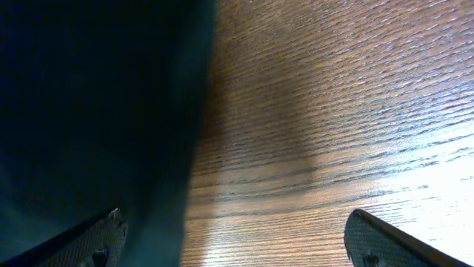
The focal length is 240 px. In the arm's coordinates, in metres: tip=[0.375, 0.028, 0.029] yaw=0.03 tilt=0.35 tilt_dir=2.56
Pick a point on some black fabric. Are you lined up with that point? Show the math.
Black fabric: pixel (97, 111)
Where the gripper would land: (255, 182)
Error right in the picture ≈ -0.112 m
Error up in the picture ≈ 0.032 m
Picture right, in the arm's axes = (cos(yaw), sin(yaw)) = (cos(0.03), sin(0.03)) = (1.000, 0.030)
Picture up, in the arm's axes = (-sin(yaw), cos(yaw)) = (-0.030, 1.000)
Move = error right × picture right + error up × picture up = -0.112 × (1.000, 0.030) + 0.032 × (-0.030, 1.000) = (-0.113, 0.029) m
Target = tip + move = (0.375, 0.028) + (-0.113, 0.029) = (0.262, 0.057) m
Length of the move = √((-0.113)² + 0.029²) = 0.117 m
Lined up (within 0.02 m)? 0.117 ≥ 0.02, so no
